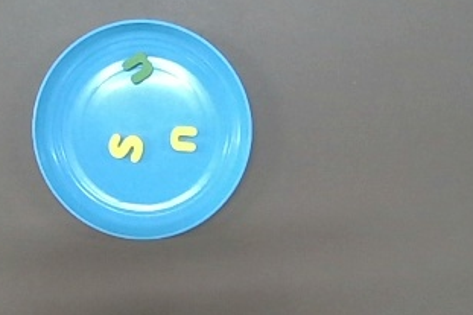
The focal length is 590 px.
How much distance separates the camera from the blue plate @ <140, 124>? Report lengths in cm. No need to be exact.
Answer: It's about 55 cm away.
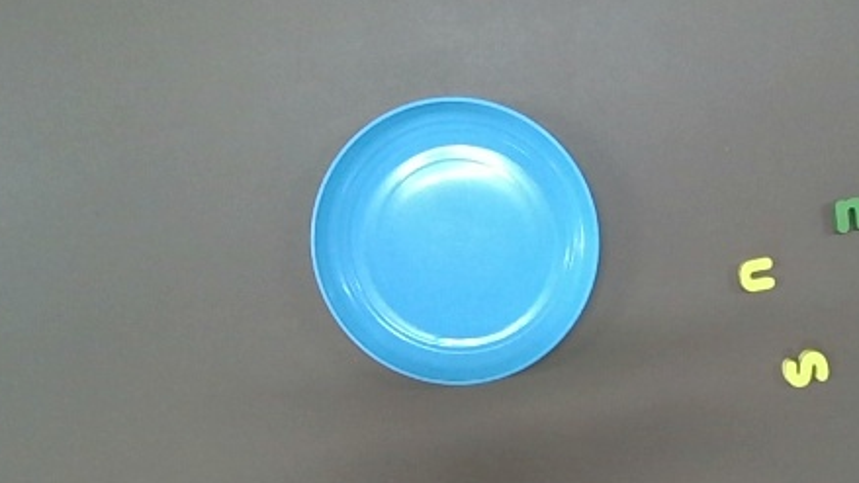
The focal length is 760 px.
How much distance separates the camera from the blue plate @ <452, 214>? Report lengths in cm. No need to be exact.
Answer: It's about 53 cm away.
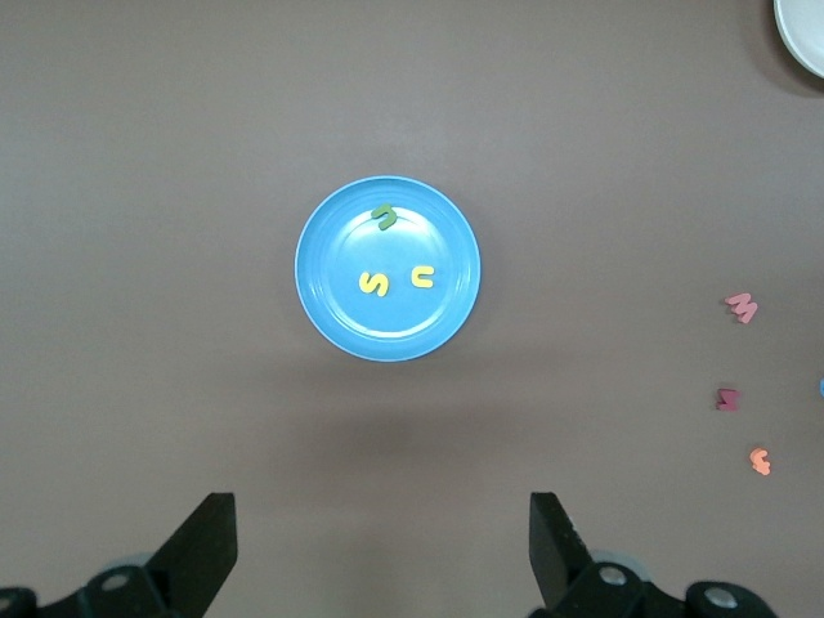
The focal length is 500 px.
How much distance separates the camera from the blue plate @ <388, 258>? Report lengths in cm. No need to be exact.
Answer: It's about 55 cm away.
